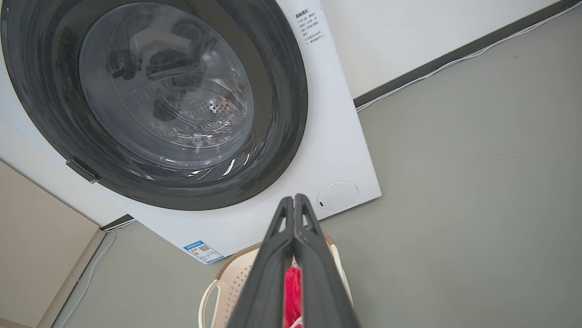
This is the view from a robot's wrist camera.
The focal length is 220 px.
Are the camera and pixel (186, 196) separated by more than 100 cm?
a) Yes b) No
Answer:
b
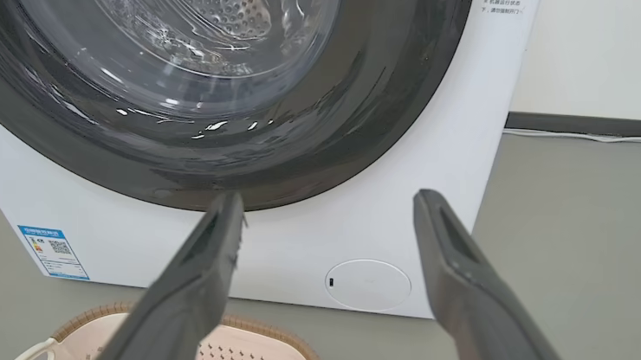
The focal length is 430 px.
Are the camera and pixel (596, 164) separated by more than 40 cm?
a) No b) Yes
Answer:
b
